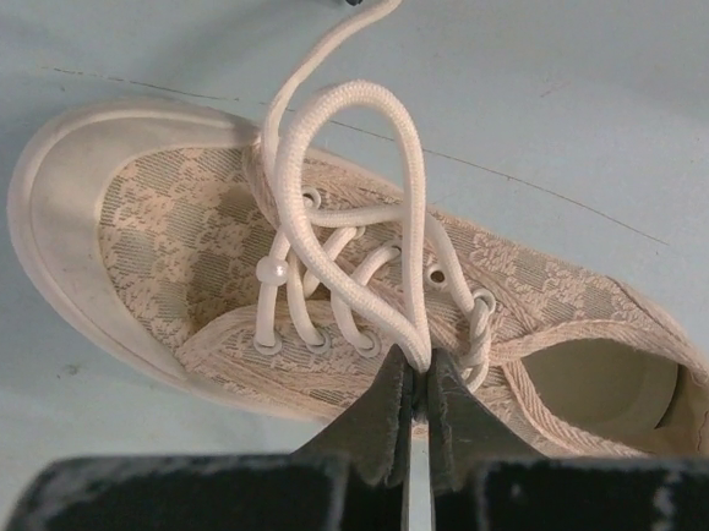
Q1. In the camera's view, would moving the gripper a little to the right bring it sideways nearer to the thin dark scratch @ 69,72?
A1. No

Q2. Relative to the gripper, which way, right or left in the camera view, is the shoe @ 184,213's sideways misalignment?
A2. Left

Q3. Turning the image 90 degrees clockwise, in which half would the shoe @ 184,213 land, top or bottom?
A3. Top

